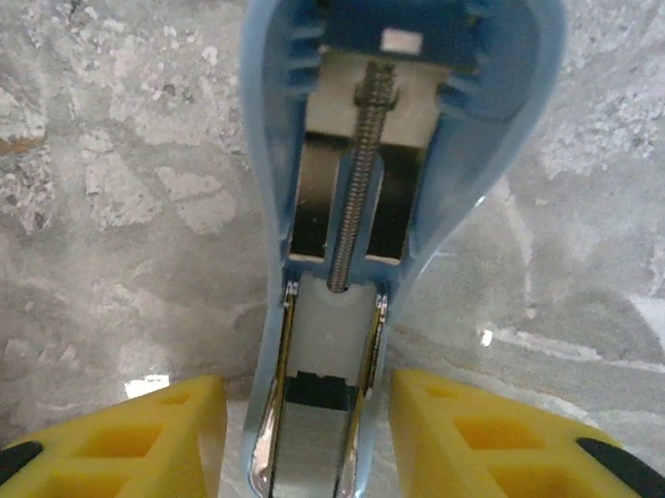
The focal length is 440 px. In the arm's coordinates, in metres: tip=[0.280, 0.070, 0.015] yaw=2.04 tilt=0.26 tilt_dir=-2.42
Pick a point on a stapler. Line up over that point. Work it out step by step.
Stapler: at (398, 73)
Where the gripper would land: (308, 394)
Gap right in the image ≈ 0.015 m
Gap up in the image ≈ 0.062 m
Image right, in the arm's axes = (cos(yaw), sin(yaw)) = (cos(2.04), sin(2.04)) = (-0.452, 0.892)
Image up, in the arm's axes = (-sin(yaw), cos(yaw)) = (-0.892, -0.452)
Move = gap right × image right + gap up × image up = 0.015 × (-0.452, 0.892) + 0.062 × (-0.892, -0.452) = (-0.062, -0.015) m
New position = tip + move = (0.280, 0.070) + (-0.062, -0.015) = (0.218, 0.055) m
Length of the move = √((-0.062)² + (-0.015)²) = 0.064 m
Lined up to begin with (within 0.02 m)? 0.064 ≥ 0.02, so no
